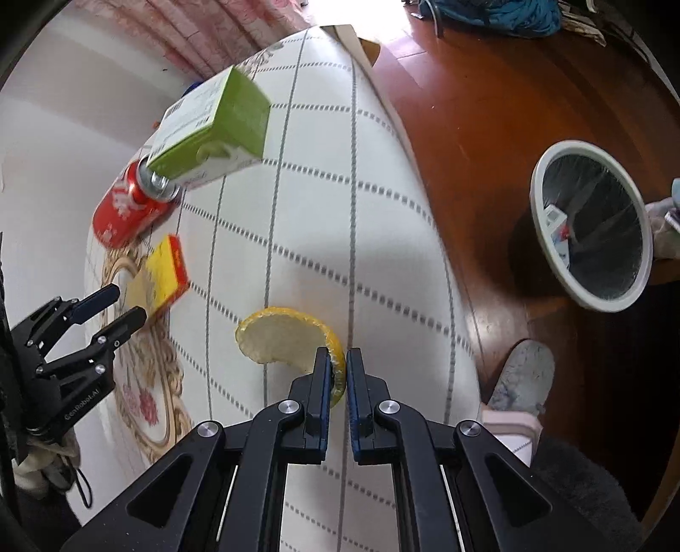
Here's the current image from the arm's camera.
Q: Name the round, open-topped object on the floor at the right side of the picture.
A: A trash bin
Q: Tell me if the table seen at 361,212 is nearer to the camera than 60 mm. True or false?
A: False
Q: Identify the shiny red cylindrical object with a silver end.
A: It is a drink can.
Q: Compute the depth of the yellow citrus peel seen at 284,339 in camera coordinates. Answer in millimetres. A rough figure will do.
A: 137 mm
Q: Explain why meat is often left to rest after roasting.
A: Resting lets the juices settle back through the meat, so less runs out when it is carved.
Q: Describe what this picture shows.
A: Black robotic grippers reach over a table with a white checked cover holding several small items, beside a reddish-brown floor with a lined bin on it.
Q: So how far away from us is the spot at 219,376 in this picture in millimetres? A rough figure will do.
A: 165 mm
